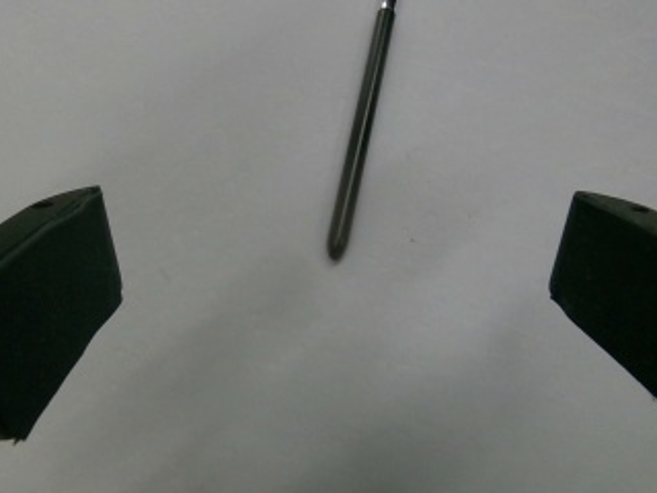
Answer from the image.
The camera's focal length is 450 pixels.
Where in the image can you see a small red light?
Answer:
not in the image
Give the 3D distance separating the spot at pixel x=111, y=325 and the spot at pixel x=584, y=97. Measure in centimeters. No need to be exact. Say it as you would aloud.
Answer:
nineteen centimetres
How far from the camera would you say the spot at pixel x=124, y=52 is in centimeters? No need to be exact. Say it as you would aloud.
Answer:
seventeen centimetres
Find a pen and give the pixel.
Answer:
x=360, y=132
